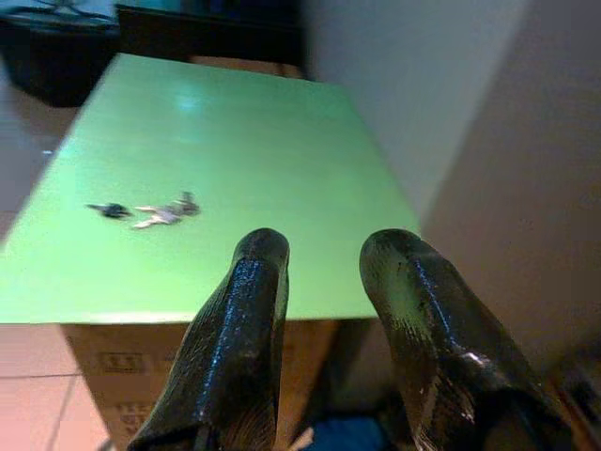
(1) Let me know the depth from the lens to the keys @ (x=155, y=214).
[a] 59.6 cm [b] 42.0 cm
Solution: b
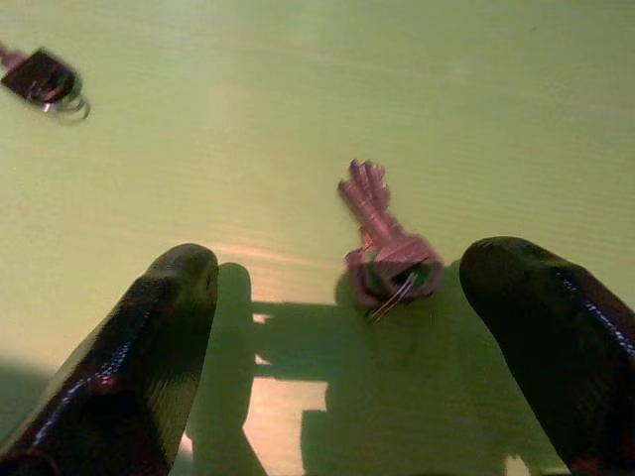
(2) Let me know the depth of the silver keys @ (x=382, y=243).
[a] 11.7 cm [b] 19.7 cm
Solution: a
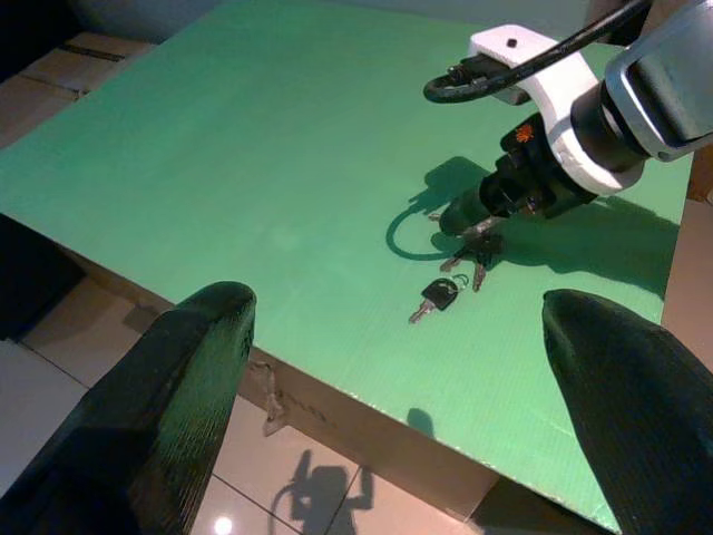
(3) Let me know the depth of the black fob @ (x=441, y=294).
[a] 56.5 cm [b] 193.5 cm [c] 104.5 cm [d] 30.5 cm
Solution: d
